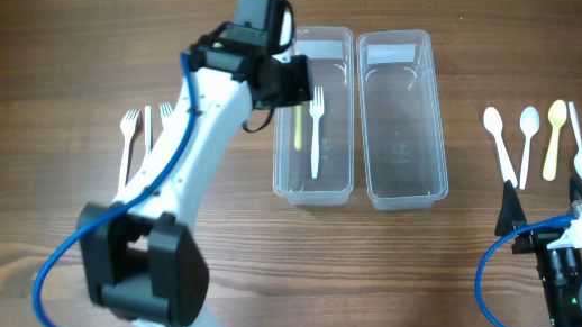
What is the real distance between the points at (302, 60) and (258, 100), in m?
0.086
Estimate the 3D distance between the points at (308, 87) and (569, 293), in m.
0.431
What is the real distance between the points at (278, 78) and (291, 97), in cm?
6.1
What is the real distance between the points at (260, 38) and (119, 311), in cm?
33.1
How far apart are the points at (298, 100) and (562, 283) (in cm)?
43.2
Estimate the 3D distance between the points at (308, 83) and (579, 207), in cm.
43.1
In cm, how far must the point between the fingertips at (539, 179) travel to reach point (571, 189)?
5.1
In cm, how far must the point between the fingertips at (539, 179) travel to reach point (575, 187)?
5.2
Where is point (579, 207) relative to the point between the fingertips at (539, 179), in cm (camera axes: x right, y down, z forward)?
6.0, 4.1, 0.6
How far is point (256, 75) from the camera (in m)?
0.558
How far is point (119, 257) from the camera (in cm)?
47.8
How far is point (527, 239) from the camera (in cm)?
68.2
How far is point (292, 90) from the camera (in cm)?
72.3
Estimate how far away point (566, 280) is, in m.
0.666
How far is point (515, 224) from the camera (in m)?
0.679
